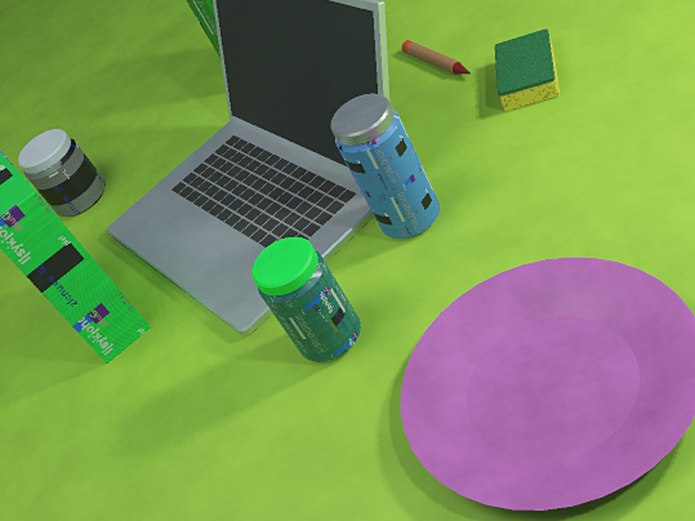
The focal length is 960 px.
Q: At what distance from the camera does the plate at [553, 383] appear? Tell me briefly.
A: Depth: 80.5 centimeters.
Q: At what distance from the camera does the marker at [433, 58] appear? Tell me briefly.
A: Depth: 119.3 centimeters.
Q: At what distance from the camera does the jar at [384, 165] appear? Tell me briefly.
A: Depth: 93.4 centimeters.
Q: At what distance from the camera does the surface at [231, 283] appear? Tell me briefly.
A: Depth: 105.5 centimeters.
